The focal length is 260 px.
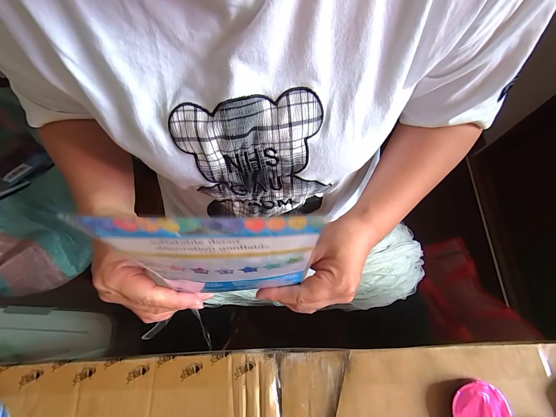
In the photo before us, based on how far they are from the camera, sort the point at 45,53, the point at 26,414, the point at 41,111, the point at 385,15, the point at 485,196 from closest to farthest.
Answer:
1. the point at 385,15
2. the point at 45,53
3. the point at 26,414
4. the point at 41,111
5. the point at 485,196

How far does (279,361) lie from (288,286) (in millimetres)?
81

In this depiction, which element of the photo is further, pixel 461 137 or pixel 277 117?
pixel 461 137

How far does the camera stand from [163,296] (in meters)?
0.219

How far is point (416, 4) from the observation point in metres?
0.151

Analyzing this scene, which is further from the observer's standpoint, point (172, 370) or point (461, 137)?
point (461, 137)

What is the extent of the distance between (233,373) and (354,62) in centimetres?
27.9

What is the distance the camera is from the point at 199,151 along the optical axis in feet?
0.652

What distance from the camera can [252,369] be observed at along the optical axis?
0.813ft

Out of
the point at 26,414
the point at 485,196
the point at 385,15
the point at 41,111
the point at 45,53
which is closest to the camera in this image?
the point at 385,15

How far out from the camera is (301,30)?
155 millimetres

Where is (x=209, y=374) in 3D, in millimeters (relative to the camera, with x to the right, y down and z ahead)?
(-65, 158, 246)

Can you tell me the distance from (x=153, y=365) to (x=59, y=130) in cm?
27.4

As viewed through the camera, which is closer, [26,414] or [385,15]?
[385,15]

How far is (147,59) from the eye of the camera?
17.0 cm

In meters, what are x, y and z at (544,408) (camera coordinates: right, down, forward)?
(0.234, 0.175, 0.227)

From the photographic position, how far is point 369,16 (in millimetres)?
154

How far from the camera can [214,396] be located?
24.0 cm

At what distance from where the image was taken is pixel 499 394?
0.724 feet

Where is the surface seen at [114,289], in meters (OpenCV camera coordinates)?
(-0.135, 0.067, 0.213)

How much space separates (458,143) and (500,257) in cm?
97.9

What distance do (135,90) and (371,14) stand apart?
158mm

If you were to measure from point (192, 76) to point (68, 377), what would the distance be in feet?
0.982
